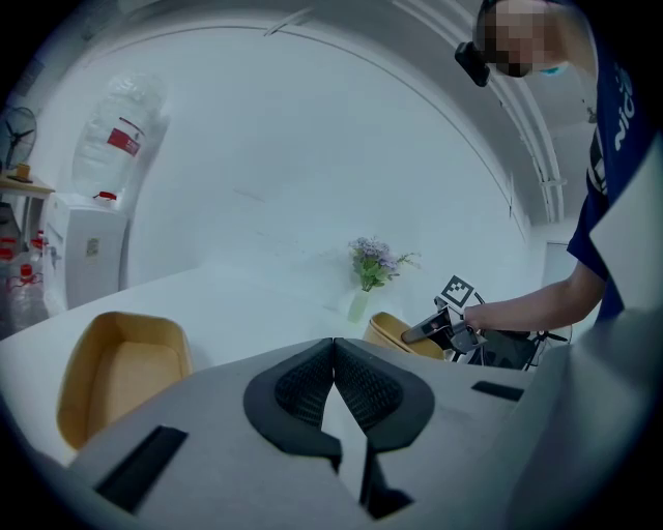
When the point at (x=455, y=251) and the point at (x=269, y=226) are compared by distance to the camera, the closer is the point at (x=269, y=226).
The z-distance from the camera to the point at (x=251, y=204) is 51.4 centimeters.
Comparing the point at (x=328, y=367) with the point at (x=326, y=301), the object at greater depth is the point at (x=326, y=301).
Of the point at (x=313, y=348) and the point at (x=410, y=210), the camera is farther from the point at (x=410, y=210).
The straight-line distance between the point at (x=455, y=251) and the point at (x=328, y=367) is 107.7 centimeters.
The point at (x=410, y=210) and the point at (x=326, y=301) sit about 58.8 centimeters from each other.
